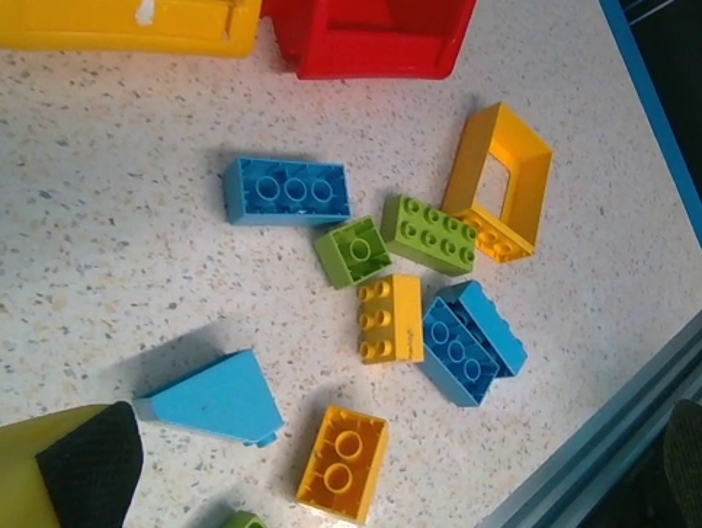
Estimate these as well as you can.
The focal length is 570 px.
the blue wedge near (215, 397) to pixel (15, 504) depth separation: 17.9 cm
